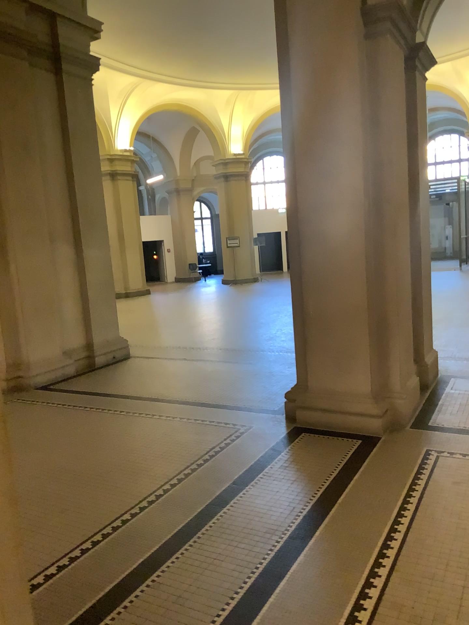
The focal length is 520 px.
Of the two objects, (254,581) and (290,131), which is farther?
(290,131)

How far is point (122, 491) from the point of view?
3.38 meters

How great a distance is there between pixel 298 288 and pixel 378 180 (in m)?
1.05

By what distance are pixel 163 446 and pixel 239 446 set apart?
23.9 inches

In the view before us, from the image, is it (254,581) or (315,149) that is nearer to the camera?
(254,581)

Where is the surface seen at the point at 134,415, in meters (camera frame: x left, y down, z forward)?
(0.93, 1.03, 4.89)

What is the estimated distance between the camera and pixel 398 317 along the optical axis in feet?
13.7

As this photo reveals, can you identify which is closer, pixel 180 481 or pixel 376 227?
pixel 180 481

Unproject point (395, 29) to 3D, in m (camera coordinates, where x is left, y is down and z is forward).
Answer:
(-1.28, -2.19, 4.11)

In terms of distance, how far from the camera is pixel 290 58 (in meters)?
4.03

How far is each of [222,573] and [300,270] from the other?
2460 mm

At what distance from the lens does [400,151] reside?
4066 mm

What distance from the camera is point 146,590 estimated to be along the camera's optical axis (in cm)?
238

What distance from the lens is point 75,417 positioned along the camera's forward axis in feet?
16.2

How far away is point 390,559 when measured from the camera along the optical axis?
8.10 ft

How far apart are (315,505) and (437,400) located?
84.4 inches

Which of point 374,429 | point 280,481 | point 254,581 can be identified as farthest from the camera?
point 374,429

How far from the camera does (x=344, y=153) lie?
3961 mm

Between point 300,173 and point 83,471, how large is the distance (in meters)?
2.80

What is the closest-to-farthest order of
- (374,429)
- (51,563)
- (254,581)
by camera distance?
(254,581), (51,563), (374,429)

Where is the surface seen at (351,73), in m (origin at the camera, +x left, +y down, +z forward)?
(-0.89, -1.74, 3.89)

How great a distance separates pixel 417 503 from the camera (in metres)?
2.95

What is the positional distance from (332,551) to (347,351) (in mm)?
1872
